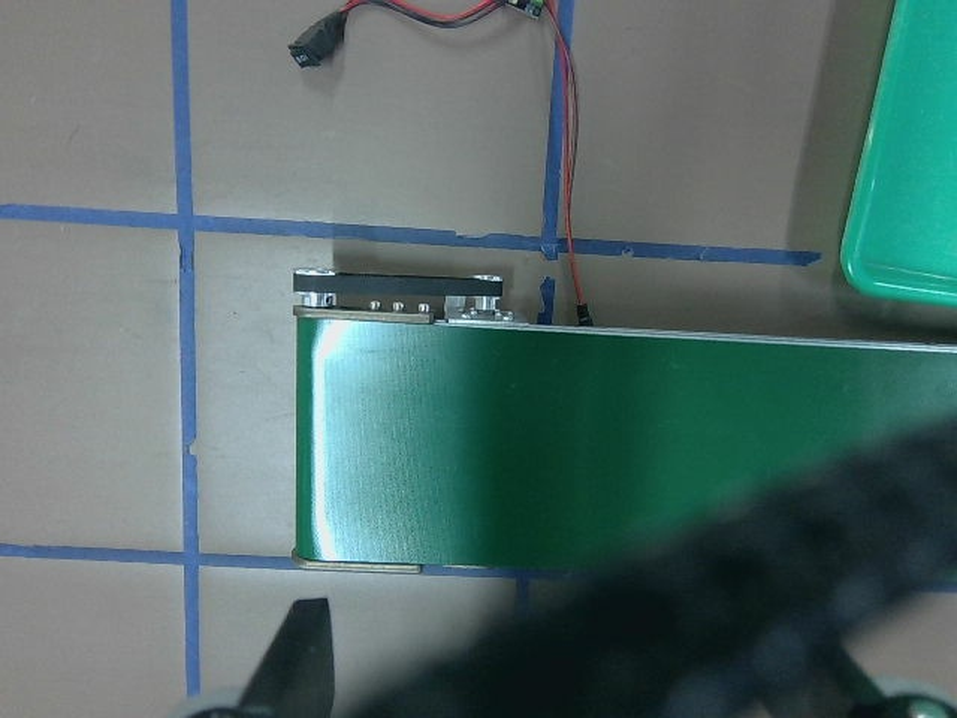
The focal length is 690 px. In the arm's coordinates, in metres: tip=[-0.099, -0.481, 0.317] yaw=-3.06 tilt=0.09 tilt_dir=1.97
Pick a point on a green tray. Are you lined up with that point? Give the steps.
Green tray: pixel (899, 253)
Where the gripper would land: (491, 377)
Offset right in the image ≈ 0.283 m
Offset up in the image ≈ 0.065 m
Image right, in the arm's axes = (cos(yaw), sin(yaw)) = (cos(-3.06), sin(-3.06)) = (-0.997, -0.082)
Image up, in the arm's axes = (-sin(yaw), cos(yaw)) = (0.082, -0.997)
Move = offset right · image right + offset up · image up = 0.283 · (-0.997, -0.082) + 0.065 · (0.082, -0.997) = (-0.277, -0.088) m
New position = tip + move = (-0.099, -0.481) + (-0.277, -0.088) = (-0.376, -0.569) m
Distance to move = √((-0.277)² + (-0.088)²) = 0.291 m
Lined up (within 0.02 m)? 0.291 ≥ 0.02, so no
